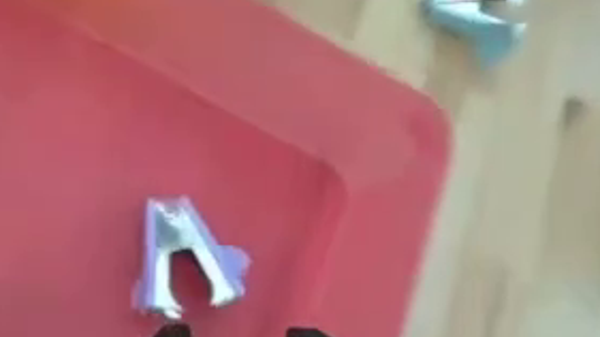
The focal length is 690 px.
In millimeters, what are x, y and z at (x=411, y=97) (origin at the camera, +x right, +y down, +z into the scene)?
(46, -30, 315)

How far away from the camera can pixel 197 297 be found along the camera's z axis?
0.990 ft

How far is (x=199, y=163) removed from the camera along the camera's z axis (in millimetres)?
327

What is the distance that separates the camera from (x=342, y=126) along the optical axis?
33.9 cm

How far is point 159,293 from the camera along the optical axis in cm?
28.3

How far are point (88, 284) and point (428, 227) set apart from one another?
14.1cm

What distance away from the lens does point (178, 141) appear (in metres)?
0.326

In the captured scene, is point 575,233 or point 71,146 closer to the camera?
point 71,146

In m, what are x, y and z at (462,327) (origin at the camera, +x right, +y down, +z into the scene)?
(0.080, 0.081, 0.364)

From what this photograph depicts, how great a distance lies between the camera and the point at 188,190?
0.319m

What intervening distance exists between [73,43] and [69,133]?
0.151 feet

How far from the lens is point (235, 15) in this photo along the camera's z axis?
11.73 inches

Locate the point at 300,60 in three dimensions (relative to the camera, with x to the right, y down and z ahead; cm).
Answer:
(-0.2, -4.7, 31.1)

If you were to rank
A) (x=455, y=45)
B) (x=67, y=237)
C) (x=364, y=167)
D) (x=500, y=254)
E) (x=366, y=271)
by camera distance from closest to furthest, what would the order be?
(x=67, y=237)
(x=366, y=271)
(x=364, y=167)
(x=500, y=254)
(x=455, y=45)

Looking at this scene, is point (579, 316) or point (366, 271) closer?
point (366, 271)

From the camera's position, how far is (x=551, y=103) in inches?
17.84

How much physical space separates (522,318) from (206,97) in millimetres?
202

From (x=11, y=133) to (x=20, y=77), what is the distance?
28mm

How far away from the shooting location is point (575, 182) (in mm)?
438

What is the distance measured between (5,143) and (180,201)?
3.20 inches

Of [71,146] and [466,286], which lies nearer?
[71,146]

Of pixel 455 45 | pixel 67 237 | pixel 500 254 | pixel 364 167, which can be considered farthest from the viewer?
pixel 455 45

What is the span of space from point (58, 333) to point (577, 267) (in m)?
0.290
